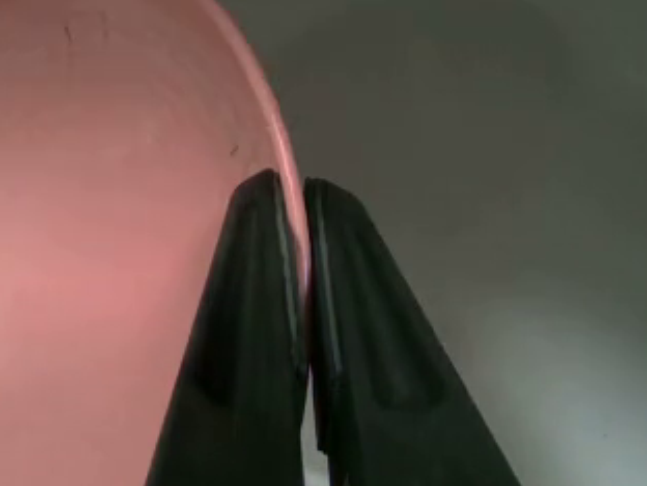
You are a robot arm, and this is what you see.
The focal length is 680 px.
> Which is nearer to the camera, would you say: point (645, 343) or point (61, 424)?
point (61, 424)
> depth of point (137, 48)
roughly 0.141 m
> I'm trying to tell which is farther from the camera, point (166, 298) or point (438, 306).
point (438, 306)
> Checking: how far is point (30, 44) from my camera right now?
roughly 0.152 m
